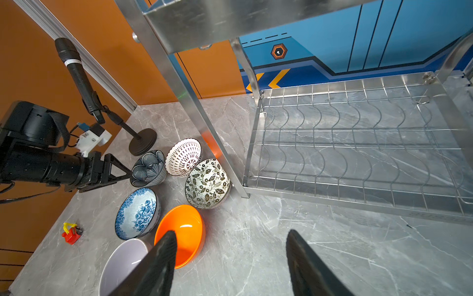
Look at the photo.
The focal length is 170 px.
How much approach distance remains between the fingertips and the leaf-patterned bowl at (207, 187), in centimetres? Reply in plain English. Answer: The approach depth from the fingertips to the leaf-patterned bowl at (207, 187) is about 27.6 centimetres.
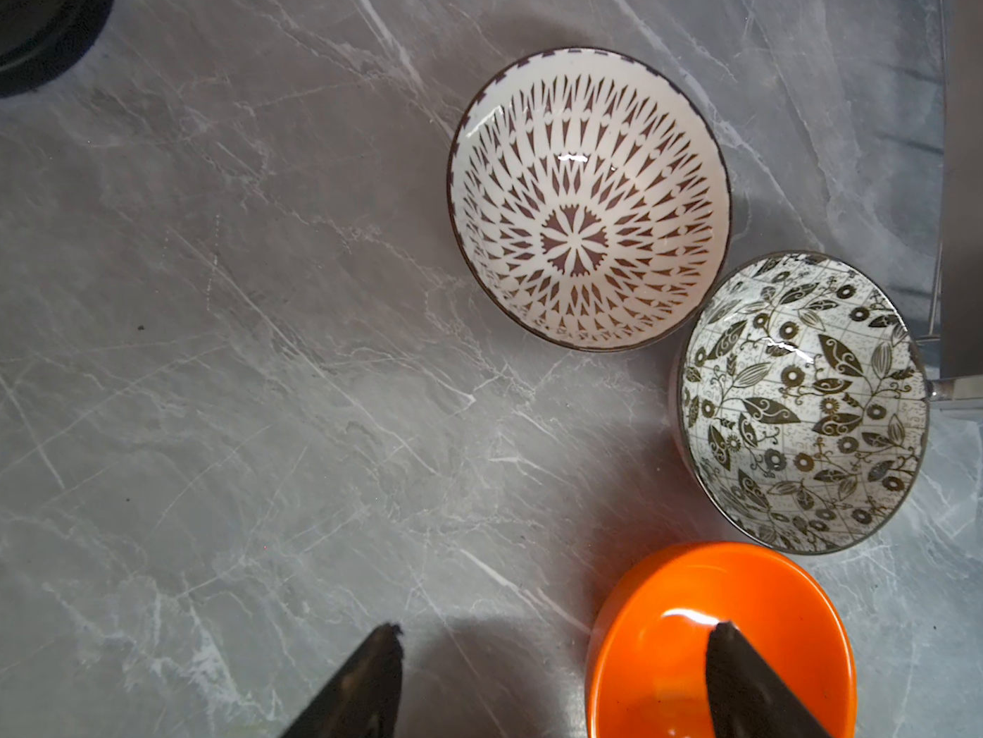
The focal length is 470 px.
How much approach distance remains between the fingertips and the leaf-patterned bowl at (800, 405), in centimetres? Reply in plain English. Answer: The approach depth from the fingertips to the leaf-patterned bowl at (800, 405) is about 14.9 centimetres.
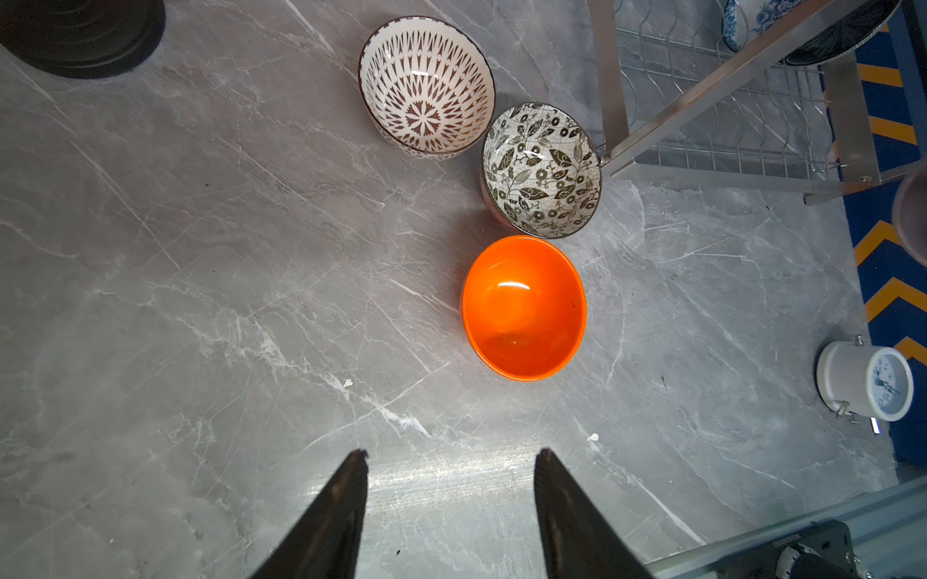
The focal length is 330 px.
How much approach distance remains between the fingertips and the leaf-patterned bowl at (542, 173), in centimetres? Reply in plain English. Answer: The approach depth from the fingertips to the leaf-patterned bowl at (542, 173) is about 28.3 centimetres.
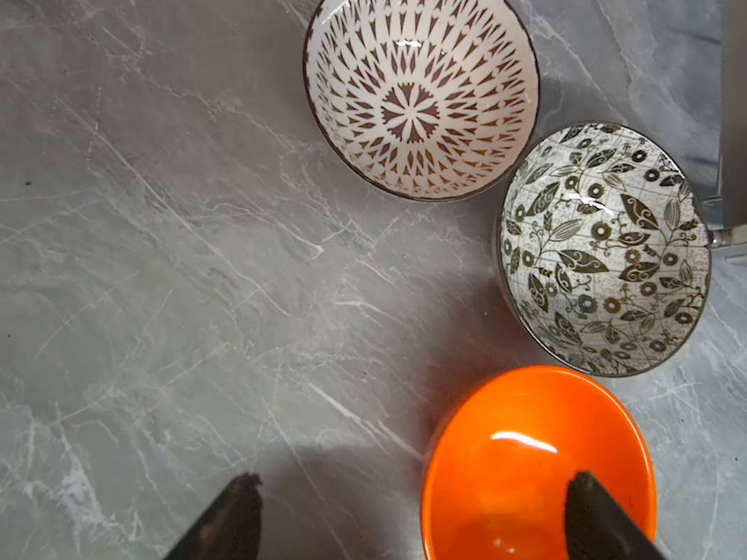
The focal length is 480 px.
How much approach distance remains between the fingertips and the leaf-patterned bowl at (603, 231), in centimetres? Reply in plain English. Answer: The approach depth from the fingertips to the leaf-patterned bowl at (603, 231) is about 18.7 centimetres.
